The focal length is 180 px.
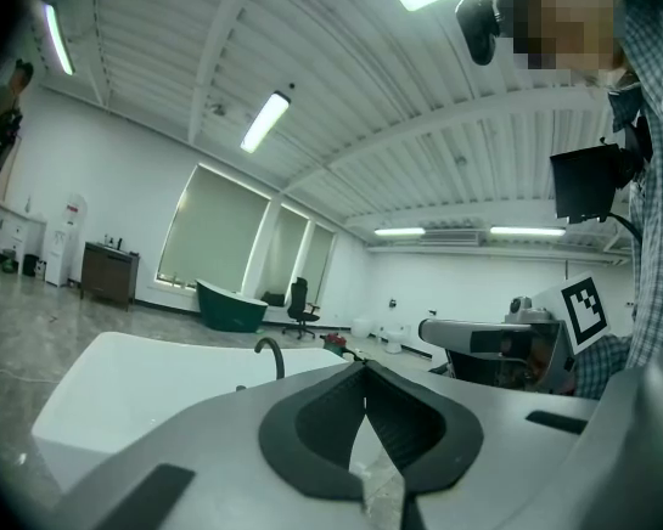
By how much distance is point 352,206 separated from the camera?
13.266ft

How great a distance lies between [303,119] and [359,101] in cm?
80.3

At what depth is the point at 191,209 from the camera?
3.017 metres

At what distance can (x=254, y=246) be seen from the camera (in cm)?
385.9

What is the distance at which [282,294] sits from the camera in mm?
4222

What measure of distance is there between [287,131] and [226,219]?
2117mm

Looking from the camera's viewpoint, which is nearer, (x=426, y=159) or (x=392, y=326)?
(x=426, y=159)

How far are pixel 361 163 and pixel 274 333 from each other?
342.7cm

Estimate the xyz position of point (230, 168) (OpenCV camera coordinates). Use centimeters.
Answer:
(-209.1, -194.6, 332.1)

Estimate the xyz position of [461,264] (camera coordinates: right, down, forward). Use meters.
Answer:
(3.001, -0.020, 3.615)

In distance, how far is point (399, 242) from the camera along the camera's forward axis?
486.5 centimetres

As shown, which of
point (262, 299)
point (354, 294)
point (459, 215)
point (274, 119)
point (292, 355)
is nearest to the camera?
point (292, 355)

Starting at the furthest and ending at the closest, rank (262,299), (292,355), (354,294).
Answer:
1. (354,294)
2. (262,299)
3. (292,355)

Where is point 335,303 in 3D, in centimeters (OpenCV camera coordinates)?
(9.2, 107.8, 508.8)

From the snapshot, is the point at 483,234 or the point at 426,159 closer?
the point at 426,159

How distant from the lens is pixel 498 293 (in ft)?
9.466

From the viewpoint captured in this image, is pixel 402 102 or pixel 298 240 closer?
pixel 402 102

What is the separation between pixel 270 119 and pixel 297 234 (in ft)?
9.377

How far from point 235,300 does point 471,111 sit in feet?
12.625

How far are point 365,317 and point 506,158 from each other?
5.048m

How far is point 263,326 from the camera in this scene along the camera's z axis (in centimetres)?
377.0

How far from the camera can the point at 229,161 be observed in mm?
3001

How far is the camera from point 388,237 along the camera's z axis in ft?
16.371
